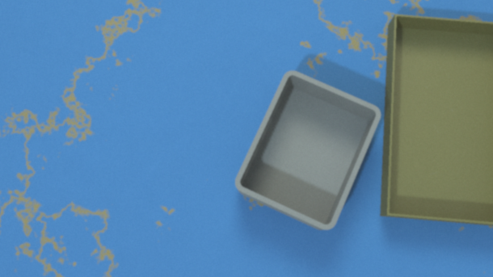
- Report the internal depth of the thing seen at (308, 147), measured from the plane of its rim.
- 3.6 centimeters
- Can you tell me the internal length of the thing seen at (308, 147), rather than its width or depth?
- 9.9 centimeters
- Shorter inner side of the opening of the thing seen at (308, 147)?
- 7.7 centimeters
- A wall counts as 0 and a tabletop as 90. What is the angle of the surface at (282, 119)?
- 90 degrees
